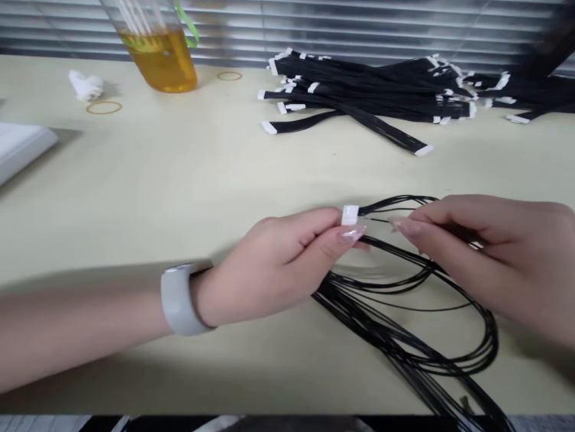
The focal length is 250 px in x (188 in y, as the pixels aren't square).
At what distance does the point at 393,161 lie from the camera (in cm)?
29.5

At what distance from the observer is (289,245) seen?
0.476 feet

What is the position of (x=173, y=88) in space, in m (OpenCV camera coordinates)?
(-0.177, -0.267, 0.386)

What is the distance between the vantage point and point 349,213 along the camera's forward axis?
0.491 ft

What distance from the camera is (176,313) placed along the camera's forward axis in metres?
0.149

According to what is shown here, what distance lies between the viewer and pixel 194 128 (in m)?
0.331

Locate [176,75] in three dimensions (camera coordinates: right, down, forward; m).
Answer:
(-0.167, -0.284, 0.370)

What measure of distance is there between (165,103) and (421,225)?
41.6 centimetres

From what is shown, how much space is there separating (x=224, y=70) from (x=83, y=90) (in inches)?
9.03

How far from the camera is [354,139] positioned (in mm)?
317

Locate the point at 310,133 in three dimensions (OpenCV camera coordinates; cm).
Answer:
(3.2, -14.6, 32.3)

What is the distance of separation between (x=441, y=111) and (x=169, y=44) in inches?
16.02

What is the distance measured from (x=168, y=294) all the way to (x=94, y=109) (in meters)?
0.395

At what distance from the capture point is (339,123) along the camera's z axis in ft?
1.113

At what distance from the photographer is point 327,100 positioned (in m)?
0.346

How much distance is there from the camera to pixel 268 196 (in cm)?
26.9

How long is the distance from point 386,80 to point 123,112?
1.281 ft
